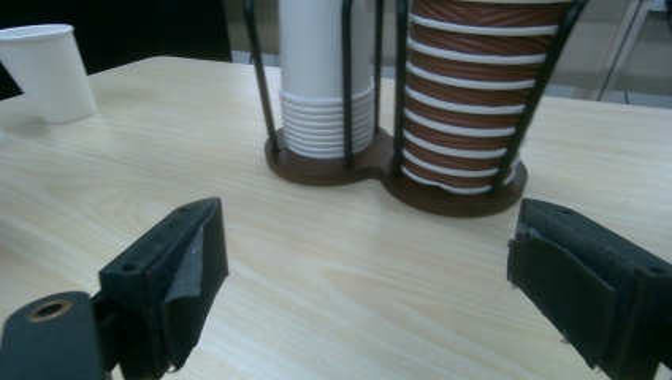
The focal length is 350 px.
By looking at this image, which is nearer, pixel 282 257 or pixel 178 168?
pixel 282 257

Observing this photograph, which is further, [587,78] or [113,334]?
[587,78]

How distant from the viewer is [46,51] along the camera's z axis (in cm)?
33.9

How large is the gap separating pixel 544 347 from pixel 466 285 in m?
0.04

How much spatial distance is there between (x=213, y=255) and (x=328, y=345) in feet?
0.30

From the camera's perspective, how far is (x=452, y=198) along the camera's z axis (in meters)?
0.22

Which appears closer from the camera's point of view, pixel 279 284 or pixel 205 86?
pixel 279 284

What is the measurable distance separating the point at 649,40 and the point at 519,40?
1.45 meters

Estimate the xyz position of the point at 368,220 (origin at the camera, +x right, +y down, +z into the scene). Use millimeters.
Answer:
(21, 20, 226)

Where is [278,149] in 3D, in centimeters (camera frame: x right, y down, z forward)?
(-4.6, -3.3, 27.9)

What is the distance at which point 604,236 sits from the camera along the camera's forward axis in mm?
71

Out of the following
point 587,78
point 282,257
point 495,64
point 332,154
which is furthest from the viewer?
point 587,78

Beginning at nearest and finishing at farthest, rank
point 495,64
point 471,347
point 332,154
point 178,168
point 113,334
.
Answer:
point 113,334, point 471,347, point 495,64, point 332,154, point 178,168

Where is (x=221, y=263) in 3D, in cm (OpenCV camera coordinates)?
(-3.1, 2.0, 9.2)

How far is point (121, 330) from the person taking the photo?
0.209ft

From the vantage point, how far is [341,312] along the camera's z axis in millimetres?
170

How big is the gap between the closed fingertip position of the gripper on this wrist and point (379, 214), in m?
0.12

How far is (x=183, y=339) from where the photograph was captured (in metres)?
0.07

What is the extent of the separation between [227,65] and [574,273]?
22.78 inches

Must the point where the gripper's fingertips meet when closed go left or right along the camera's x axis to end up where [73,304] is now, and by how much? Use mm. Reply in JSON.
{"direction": "left", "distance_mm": 54}

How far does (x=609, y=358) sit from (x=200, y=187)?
257mm

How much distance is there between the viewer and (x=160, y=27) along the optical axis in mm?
1221

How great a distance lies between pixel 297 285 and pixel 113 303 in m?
0.13

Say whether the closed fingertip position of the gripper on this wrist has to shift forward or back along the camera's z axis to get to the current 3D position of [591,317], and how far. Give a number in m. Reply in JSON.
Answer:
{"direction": "back", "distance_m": 0.045}

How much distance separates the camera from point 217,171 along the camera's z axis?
284 millimetres

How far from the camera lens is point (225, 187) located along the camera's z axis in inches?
10.42

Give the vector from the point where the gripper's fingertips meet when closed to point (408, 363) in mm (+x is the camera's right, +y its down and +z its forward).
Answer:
(22, 68, 35)
